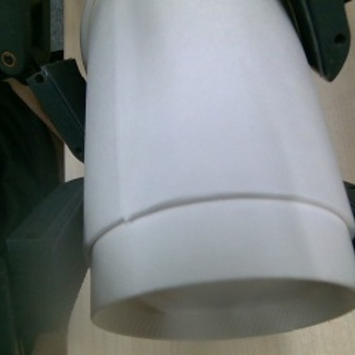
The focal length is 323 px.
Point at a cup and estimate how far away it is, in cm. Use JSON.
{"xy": [212, 148], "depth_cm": 5.6}
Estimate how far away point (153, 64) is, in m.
0.067
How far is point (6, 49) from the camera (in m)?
0.099
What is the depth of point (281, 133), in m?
0.060
